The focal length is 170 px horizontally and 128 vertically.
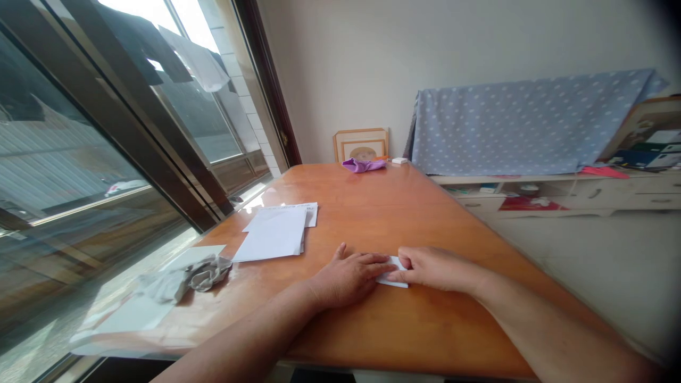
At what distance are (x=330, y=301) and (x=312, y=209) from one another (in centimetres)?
38.0

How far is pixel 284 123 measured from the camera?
4.056ft

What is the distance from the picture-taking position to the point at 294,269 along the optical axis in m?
0.363

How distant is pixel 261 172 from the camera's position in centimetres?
356.3

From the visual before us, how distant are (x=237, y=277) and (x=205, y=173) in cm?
53.3

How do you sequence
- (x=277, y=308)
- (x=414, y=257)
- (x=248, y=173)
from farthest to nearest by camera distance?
(x=248, y=173) → (x=414, y=257) → (x=277, y=308)

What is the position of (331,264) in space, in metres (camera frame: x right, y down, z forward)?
(-0.021, 0.171, 0.321)

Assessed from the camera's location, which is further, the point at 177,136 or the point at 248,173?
the point at 248,173

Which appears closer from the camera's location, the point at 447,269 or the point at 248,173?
the point at 447,269

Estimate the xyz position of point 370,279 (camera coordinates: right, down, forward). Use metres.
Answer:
(0.048, 0.188, 0.291)

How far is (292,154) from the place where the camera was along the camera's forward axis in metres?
1.383

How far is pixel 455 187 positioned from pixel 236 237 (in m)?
1.664

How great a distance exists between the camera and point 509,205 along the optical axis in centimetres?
162.0

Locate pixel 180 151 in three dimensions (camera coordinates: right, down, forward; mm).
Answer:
(-534, -199, 561)

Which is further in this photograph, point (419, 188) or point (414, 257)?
point (419, 188)

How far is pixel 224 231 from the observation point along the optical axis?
1.751 ft

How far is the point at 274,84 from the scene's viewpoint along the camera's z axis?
1.088 metres

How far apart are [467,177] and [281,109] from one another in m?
1.627

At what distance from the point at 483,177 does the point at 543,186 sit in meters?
0.878

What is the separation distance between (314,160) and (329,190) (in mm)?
1021

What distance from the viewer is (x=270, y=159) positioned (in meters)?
1.480

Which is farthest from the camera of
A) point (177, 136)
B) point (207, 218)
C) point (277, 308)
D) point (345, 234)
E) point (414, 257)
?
point (207, 218)

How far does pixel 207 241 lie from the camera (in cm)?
50.3
